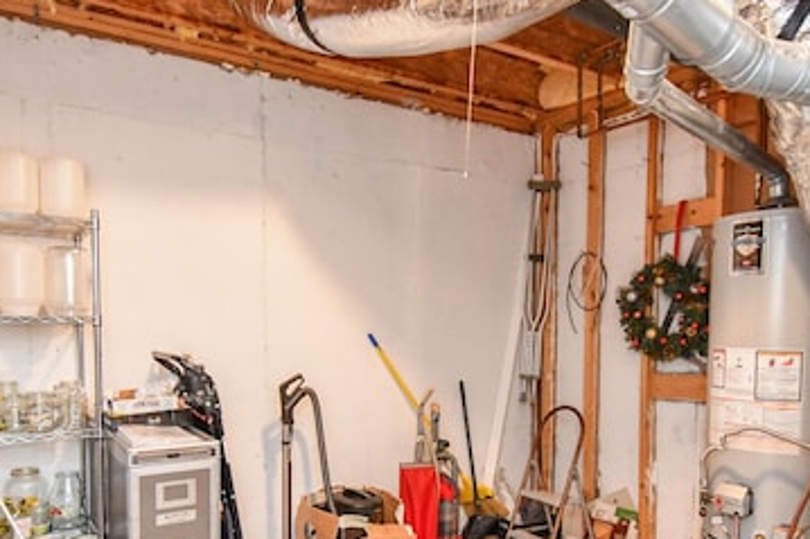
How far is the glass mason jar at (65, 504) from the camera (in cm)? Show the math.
Edges: (64, 470), (65, 531)
True span ≈ 25.8 cm
Apparent span = sqrt((65 - 64)^2 + (531 - 470)^2) = 61 px
Focal length ≈ 640 px
Distance = focal length * true span / apparent span = 640 * 25.8 / 61 = 270.7 cm
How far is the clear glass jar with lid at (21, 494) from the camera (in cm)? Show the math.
Edges: (24, 466), (24, 517)
True span ≈ 21.2 cm
Apparent span = 517 - 466 = 51 px
Distance = focal length * true span / apparent span = 640 * 21.2 / 51 = 266.0 cm
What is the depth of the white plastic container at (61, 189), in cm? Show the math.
Edges: (64, 157), (64, 218)
True span ≈ 24.8 cm
Apparent span = 218 - 157 = 61 px
Distance = focal length * true span / apparent span = 640 * 24.8 / 61 = 260.2 cm
